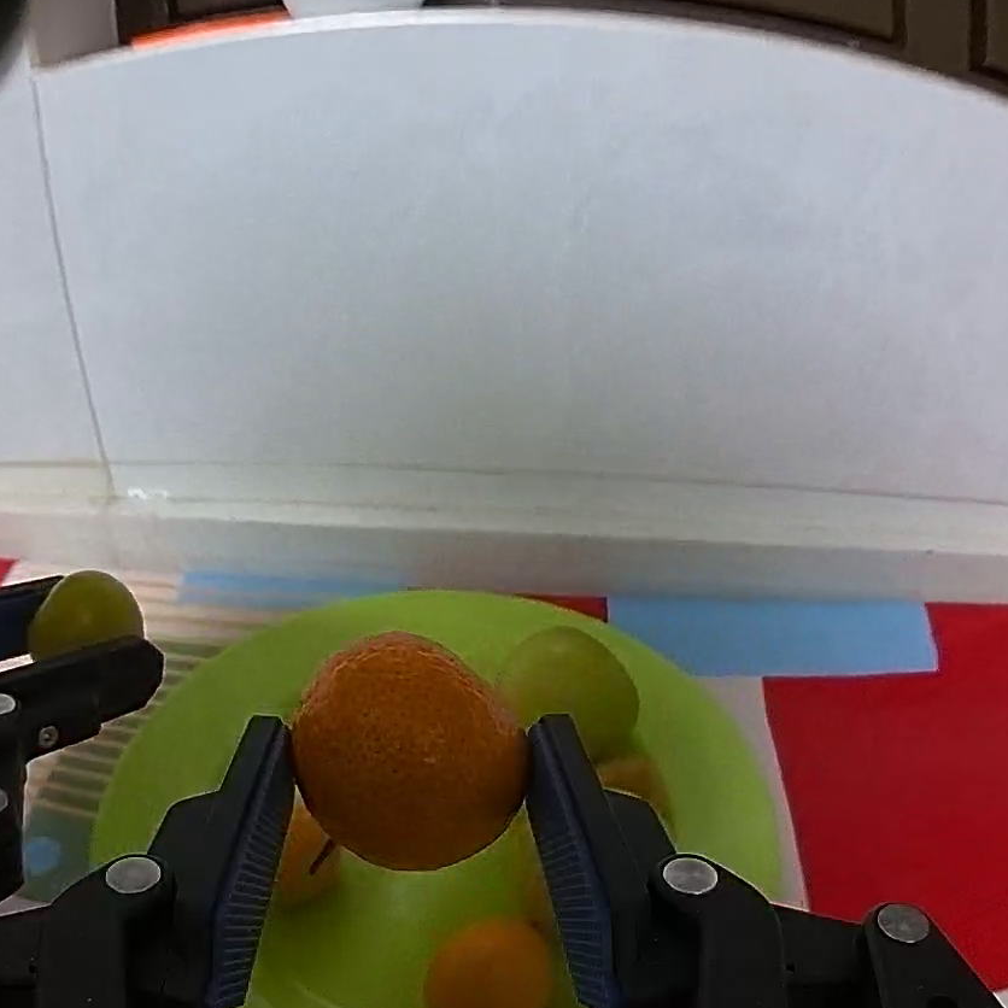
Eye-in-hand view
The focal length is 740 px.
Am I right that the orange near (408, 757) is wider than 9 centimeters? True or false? false
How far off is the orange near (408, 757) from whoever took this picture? around 10.0 centimeters
